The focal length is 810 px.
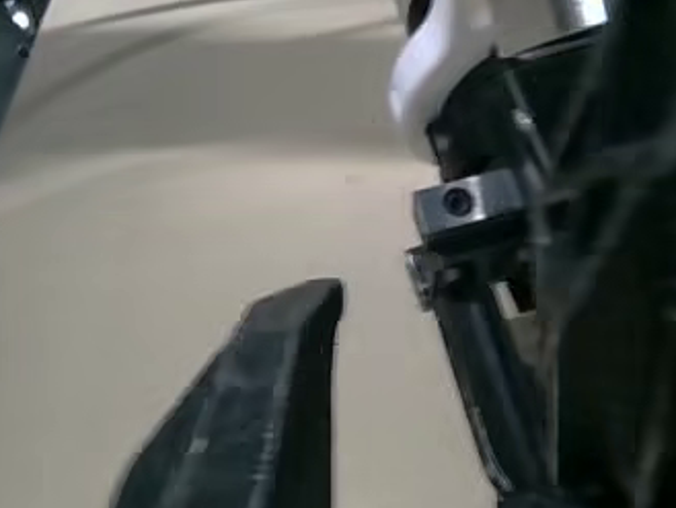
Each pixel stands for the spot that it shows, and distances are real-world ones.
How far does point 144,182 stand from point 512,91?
0.149 meters

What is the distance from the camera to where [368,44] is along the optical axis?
0.270m

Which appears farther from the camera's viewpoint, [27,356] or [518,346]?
[27,356]

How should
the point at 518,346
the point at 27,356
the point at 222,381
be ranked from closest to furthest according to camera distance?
1. the point at 222,381
2. the point at 518,346
3. the point at 27,356

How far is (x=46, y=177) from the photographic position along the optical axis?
10.05 inches

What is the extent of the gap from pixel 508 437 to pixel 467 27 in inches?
2.64

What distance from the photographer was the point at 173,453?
69 millimetres

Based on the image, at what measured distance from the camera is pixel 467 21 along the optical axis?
12.7 cm

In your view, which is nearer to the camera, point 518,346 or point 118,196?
point 518,346

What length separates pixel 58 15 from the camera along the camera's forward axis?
0.323 metres

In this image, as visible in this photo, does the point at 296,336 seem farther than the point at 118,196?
No

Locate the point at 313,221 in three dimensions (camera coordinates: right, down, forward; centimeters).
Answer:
(-0.6, -0.9, 22.1)

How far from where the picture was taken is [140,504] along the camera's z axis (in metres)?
0.066

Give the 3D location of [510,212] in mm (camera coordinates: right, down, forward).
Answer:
(26, -6, 118)

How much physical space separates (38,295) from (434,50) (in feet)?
0.438

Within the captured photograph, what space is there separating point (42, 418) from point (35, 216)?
0.071 m

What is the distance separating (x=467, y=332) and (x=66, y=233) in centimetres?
15.3

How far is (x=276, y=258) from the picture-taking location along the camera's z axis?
215 mm

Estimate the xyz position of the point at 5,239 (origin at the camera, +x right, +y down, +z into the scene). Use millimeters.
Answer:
(-93, -4, 240)

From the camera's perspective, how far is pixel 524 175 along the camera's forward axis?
0.390 feet

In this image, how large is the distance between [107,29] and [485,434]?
0.256 metres

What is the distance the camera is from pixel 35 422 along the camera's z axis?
19.5cm

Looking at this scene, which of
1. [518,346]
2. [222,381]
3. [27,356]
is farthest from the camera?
[27,356]
